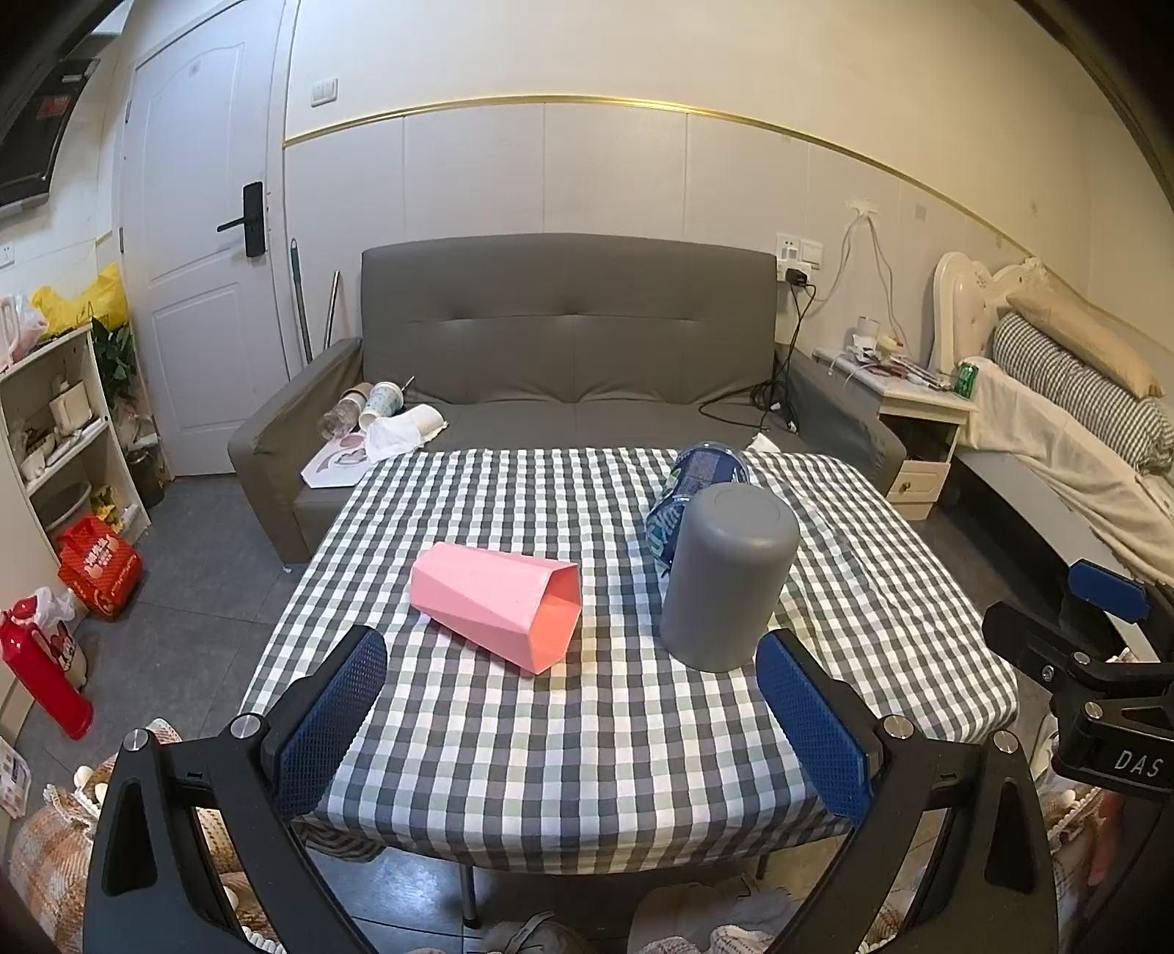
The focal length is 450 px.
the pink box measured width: 5.7 cm
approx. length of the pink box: 10.8 cm
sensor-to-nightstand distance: 116.6 cm
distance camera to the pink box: 23.3 cm
